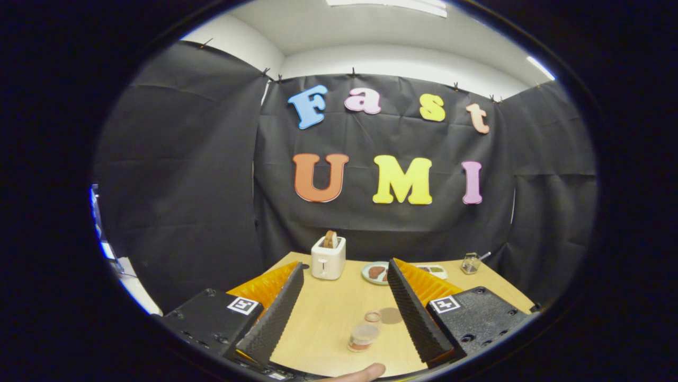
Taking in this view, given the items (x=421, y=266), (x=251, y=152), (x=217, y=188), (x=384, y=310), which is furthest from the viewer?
(x=251, y=152)

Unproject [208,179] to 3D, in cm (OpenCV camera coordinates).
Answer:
(-66.3, -10.4, 65.8)

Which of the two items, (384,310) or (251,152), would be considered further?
(251,152)

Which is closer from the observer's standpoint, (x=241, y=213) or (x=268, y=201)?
(x=241, y=213)

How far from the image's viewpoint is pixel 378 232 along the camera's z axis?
0.937m

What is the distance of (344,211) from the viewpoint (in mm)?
954

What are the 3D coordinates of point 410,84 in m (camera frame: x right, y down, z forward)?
(0.466, -0.913, 0.907)

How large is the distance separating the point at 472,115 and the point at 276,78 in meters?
1.535

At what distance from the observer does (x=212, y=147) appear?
64.7 cm

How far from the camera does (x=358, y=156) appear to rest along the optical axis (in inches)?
37.50

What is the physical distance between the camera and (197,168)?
0.592 m

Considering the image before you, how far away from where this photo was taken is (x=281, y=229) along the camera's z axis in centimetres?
100.6

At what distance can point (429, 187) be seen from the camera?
3.023 ft

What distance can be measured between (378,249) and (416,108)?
1034 millimetres

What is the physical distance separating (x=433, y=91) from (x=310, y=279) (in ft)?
5.004

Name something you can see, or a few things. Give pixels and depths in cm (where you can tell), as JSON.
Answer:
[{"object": "desk", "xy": [328, 313], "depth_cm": 44.3}, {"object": "bottle", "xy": [363, 337]}, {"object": "round brown coaster", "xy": [391, 314], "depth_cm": 42.7}]

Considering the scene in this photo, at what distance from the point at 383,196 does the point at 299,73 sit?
123.9 cm

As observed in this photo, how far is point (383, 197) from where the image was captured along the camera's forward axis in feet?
3.089
